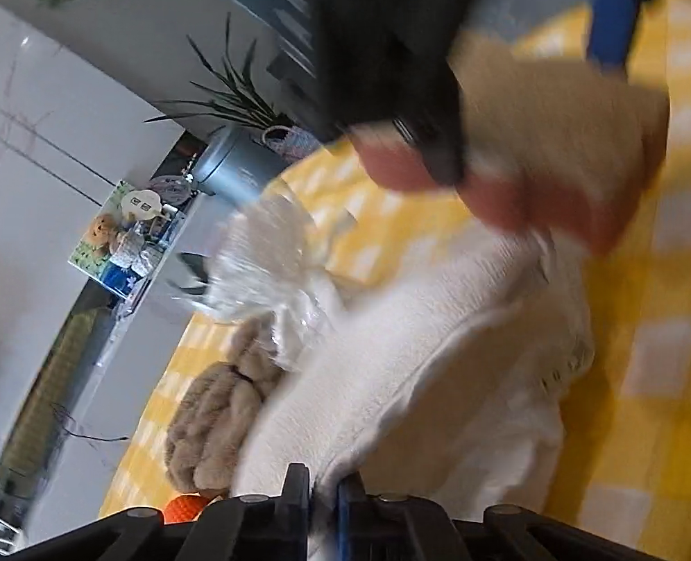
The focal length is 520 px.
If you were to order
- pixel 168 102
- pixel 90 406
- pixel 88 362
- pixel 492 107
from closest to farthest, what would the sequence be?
pixel 492 107 → pixel 90 406 → pixel 88 362 → pixel 168 102

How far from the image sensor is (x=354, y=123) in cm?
11.2

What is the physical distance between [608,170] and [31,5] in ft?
7.39

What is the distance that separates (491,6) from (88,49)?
148.7 cm

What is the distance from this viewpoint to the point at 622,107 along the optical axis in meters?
0.14

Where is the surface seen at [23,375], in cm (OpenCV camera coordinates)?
(-107.7, 28.6, 147.4)

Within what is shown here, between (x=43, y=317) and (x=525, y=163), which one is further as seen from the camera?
(x=43, y=317)

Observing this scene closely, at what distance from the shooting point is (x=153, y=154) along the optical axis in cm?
183.2

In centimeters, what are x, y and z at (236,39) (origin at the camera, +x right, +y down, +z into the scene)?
(-46.3, -108.5, 209.5)

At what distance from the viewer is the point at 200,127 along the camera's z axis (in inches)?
76.95

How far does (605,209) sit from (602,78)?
0.142ft

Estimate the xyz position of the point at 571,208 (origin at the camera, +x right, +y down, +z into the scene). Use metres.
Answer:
(0.068, -0.024, 0.147)

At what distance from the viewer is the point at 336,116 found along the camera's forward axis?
0.11 meters

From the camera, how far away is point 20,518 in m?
1.35

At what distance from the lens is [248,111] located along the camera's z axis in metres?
1.89

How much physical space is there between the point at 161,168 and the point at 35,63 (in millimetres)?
680

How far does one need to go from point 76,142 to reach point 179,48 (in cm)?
60.6

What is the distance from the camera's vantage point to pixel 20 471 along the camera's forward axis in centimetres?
141.6

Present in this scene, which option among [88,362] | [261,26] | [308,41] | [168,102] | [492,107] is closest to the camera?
[308,41]

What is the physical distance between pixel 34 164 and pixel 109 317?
0.63 meters

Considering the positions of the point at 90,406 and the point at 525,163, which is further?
the point at 90,406

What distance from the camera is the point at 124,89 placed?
5.860 feet

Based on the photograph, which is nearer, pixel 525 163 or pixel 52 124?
pixel 525 163
